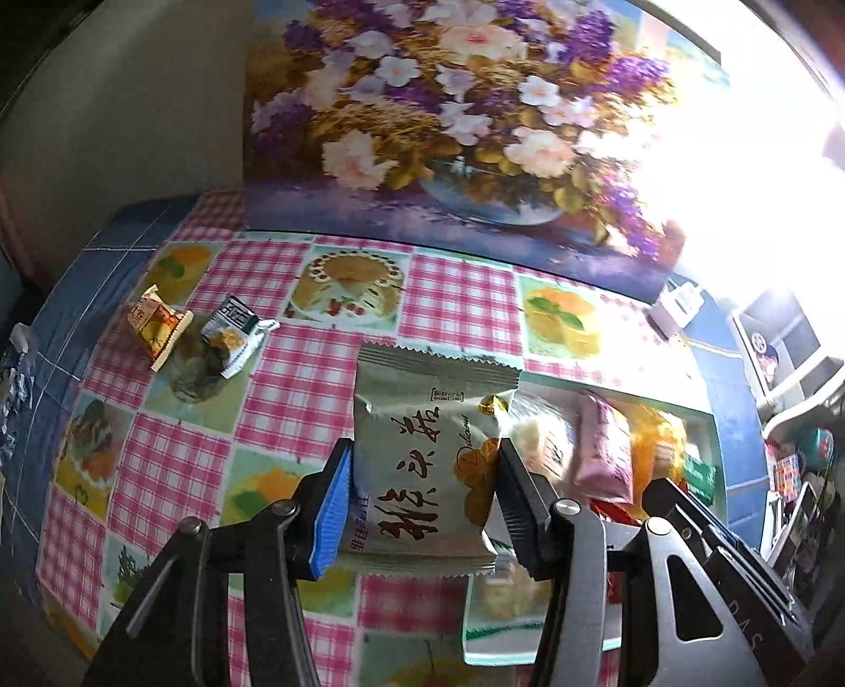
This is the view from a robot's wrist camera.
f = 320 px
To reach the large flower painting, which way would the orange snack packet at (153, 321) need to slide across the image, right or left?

Right.

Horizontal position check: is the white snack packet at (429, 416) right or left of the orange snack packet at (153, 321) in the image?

Right.

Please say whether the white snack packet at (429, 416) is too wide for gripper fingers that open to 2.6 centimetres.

Yes.

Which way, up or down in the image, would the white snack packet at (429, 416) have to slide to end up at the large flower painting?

Up.

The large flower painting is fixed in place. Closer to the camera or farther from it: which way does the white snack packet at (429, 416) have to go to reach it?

Farther.

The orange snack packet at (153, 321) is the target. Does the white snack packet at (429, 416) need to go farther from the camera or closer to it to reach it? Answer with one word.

Farther.

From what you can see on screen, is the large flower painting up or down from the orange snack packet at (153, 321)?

Up.

